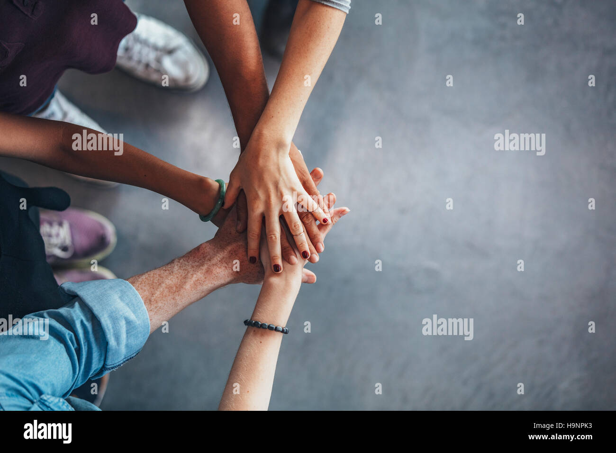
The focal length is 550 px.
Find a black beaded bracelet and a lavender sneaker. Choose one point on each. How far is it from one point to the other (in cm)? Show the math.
Black beaded bracelet: pixel (265, 326), depth ~ 70.6 cm
Lavender sneaker: pixel (76, 237), depth ~ 98.0 cm
Offset across the image ~ 37.9 cm
Depth offset = 98.0 - 70.6 = 27.4 cm
Straight-line distance = sqrt(offset across the image**2 + depth offset**2) = sqrt(37.9**2 + 27.4**2) = 46.8 cm
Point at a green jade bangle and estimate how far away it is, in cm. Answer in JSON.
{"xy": [217, 203], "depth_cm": 79.8}
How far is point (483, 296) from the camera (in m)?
1.05
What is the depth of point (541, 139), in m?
1.07
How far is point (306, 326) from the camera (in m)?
1.01
